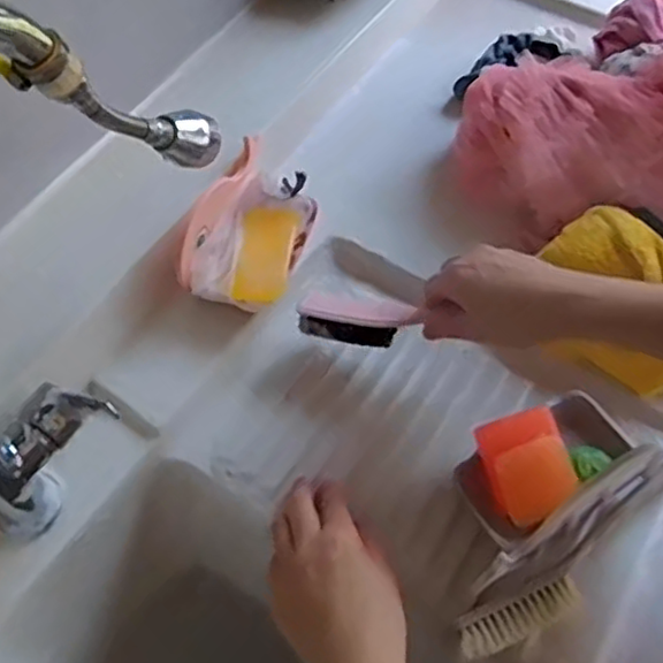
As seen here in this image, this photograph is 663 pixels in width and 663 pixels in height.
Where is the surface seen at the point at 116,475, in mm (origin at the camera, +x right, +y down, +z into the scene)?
(-179, 120, 620)

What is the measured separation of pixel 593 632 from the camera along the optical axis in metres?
0.535

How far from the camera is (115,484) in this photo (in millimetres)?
619

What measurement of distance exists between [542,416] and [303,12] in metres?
0.497

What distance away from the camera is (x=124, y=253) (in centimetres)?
64.5

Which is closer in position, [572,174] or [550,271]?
[550,271]

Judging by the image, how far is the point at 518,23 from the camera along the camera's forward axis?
0.798 metres

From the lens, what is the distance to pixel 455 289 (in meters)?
0.526

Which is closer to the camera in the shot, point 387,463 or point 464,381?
point 387,463

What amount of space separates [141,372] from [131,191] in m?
0.161

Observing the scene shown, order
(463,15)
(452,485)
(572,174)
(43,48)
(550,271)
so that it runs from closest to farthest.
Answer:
(43,48) → (550,271) → (452,485) → (572,174) → (463,15)

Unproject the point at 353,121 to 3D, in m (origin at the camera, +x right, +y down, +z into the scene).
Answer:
(0.024, -0.224, 0.778)

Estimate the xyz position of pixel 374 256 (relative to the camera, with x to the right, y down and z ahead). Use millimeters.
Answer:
(39, -69, 675)

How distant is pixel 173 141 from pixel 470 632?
1.247 ft

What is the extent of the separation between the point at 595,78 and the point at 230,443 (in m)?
0.447

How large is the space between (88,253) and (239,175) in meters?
0.151

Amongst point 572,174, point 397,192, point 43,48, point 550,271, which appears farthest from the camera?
point 397,192

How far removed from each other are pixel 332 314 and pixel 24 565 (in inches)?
12.16

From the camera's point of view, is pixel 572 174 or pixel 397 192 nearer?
pixel 572 174

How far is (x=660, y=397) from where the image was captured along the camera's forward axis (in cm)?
60.5

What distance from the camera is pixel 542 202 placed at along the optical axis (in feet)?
2.156

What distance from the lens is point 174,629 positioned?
685 millimetres

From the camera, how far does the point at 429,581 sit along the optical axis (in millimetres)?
562
